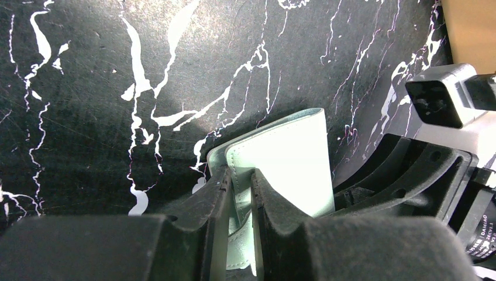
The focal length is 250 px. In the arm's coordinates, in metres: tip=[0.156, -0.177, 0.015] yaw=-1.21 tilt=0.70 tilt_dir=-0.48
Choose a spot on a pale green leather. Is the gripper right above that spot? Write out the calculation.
Pale green leather: at (287, 157)
Going straight down, the gripper lands at: (232, 167)
Error right in the image ≈ 0.029 m
Error up in the image ≈ 0.006 m
Image right, in the arm's axes = (cos(yaw), sin(yaw)) = (cos(-1.21), sin(-1.21)) = (0.353, -0.936)
Image up, in the arm's axes = (-sin(yaw), cos(yaw)) = (0.936, 0.353)
Move = error right · image right + error up · image up = 0.029 · (0.353, -0.936) + 0.006 · (0.936, 0.353) = (0.016, -0.025) m
New position = tip + move = (0.156, -0.177) + (0.016, -0.025) = (0.172, -0.202) m
Distance to move = √(0.016² + (-0.025)²) = 0.030 m
Lined up (within 0.02 m)? 0.030 ≥ 0.02, so no
